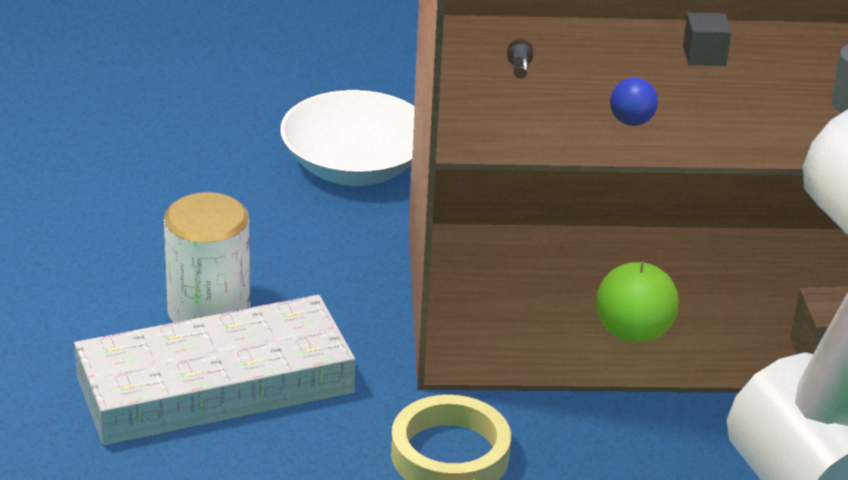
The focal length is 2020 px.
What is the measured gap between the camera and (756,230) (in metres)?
1.973

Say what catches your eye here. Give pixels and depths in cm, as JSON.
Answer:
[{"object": "can", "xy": [206, 256], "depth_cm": 175.6}, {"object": "cube", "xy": [707, 39], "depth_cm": 175.6}]

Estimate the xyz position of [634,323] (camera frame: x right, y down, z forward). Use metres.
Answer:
(0.185, 0.074, 1.782)

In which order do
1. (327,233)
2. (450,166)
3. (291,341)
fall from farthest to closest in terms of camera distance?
(327,233)
(291,341)
(450,166)

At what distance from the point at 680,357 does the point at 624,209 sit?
0.206 m

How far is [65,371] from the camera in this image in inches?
69.38

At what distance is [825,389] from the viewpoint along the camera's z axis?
1.462 meters

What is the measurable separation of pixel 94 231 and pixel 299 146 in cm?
23.2

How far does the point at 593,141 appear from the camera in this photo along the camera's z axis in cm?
166.3

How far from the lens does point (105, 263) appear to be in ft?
6.213

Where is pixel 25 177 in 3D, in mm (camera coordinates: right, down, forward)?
(-395, -62, 2005)

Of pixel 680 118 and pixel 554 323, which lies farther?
pixel 554 323

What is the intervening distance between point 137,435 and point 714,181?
24.26 inches

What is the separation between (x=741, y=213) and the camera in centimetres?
196.5

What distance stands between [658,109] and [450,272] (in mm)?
291

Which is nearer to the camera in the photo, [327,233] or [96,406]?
[96,406]

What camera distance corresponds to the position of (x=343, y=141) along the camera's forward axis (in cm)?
207.4

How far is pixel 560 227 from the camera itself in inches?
77.29
